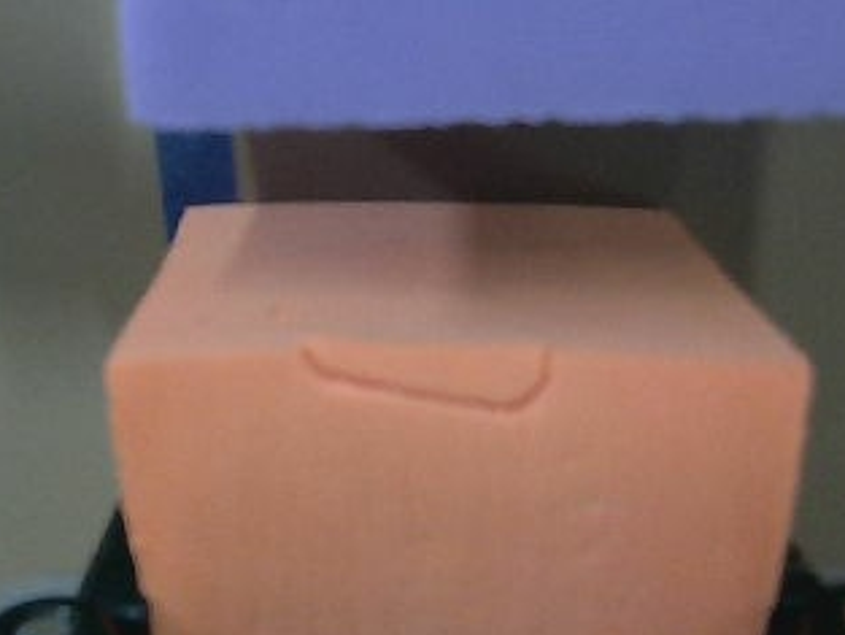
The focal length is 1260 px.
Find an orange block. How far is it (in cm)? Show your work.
Position in the image: (460, 460)
Endpoints: (128, 522), (789, 522)
Size in the image = 789 - 128 = 661 px
Physical size ≈ 5.8 cm
Depth = focal length * physical size / size in the image = 1260 * 5.8 / 661 = 11.1 cm
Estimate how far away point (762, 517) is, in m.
0.109
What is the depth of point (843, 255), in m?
0.162
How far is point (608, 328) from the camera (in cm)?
11.5
